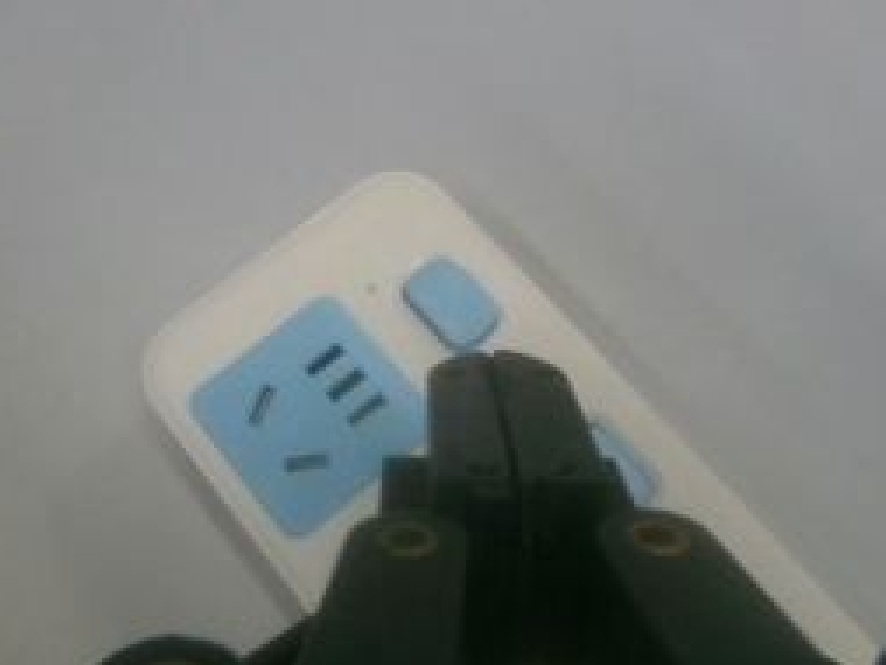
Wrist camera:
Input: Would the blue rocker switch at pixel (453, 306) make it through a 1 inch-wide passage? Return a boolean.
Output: true
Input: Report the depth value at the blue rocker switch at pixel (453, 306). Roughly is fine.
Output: 0.14 meters
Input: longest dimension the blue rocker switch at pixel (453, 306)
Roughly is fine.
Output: 0.02 meters
